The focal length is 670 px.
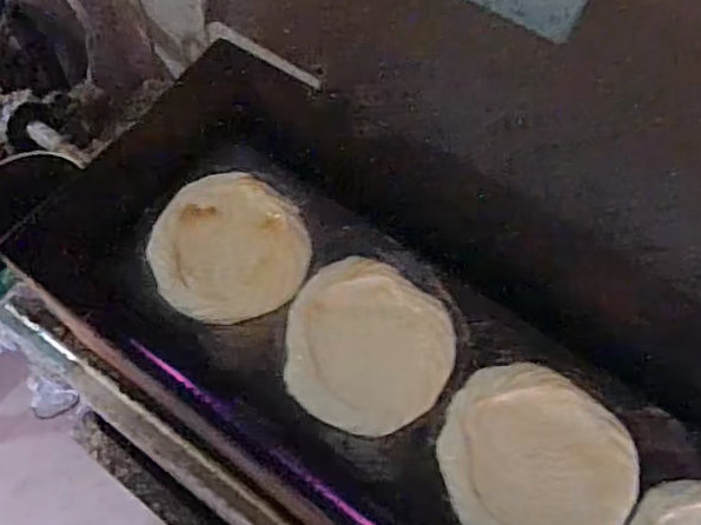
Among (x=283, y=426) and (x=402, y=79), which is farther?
(x=283, y=426)

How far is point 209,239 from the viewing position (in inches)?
23.23

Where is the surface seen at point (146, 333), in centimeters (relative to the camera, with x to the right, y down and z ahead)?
(-21.7, 7.6, 70.3)

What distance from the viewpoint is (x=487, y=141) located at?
549 millimetres

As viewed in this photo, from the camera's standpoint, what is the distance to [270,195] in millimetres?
603

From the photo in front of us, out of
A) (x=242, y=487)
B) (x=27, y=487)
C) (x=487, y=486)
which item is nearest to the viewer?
(x=487, y=486)

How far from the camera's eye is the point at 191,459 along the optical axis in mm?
648

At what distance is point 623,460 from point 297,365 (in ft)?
0.84

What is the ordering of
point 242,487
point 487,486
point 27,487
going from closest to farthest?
point 487,486
point 242,487
point 27,487

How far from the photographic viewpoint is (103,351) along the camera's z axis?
0.69 meters

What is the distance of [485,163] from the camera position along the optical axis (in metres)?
0.55

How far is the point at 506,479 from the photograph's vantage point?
0.52 metres

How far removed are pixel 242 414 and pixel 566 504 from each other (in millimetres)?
321

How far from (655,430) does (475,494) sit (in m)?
0.16

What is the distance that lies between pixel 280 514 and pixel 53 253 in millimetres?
351

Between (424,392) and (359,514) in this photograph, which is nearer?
(424,392)

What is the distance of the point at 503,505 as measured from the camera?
509 mm

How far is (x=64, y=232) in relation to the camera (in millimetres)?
691

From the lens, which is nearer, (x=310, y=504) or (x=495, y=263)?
(x=495, y=263)

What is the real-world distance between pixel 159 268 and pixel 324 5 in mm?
262

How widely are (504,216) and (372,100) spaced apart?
148 mm

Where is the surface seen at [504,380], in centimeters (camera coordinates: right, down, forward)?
(12.1, 9.3, 54.1)

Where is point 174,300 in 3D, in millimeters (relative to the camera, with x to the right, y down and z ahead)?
(-151, 33, 572)
